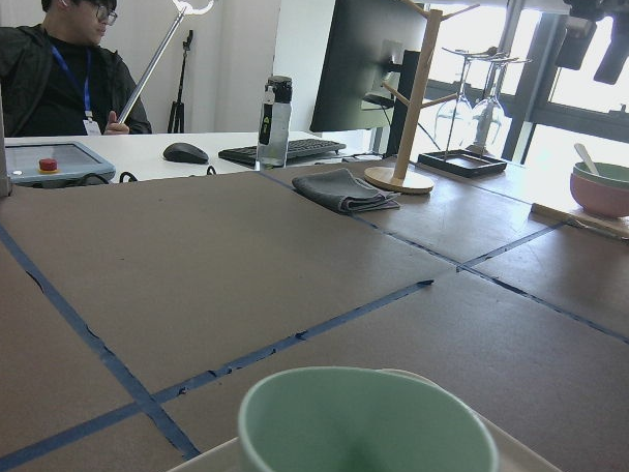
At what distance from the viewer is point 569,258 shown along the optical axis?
0.654 meters

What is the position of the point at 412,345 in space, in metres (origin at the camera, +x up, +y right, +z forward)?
(-0.090, 0.080, 0.395)

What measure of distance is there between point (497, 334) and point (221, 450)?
0.279m

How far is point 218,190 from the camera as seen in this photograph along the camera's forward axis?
27.18 inches

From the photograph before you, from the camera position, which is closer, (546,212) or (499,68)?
(546,212)

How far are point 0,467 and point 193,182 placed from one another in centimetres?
51.3

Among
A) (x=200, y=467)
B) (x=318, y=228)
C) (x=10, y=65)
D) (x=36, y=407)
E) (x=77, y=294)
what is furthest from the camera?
(x=10, y=65)

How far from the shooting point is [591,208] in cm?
81.0

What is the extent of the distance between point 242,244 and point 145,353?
21.1cm

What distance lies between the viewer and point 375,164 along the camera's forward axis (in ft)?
3.297

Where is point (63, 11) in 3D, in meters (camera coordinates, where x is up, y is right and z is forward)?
(0.699, -0.783, 1.501)

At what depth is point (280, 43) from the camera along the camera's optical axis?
2.244 m

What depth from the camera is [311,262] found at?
51.5 centimetres

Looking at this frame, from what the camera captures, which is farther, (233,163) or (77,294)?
(233,163)

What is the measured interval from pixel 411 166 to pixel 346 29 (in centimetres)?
31.6

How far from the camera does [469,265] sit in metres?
0.576

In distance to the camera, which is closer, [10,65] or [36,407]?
[36,407]

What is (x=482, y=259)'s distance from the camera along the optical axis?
1.973ft

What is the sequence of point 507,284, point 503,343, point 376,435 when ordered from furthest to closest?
point 507,284, point 503,343, point 376,435

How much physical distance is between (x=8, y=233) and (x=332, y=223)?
365 millimetres

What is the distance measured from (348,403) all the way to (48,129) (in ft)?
5.248

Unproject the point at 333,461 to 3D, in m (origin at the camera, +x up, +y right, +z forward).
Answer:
(-0.081, 0.007, 0.173)

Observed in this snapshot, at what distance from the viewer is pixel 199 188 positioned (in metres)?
0.682
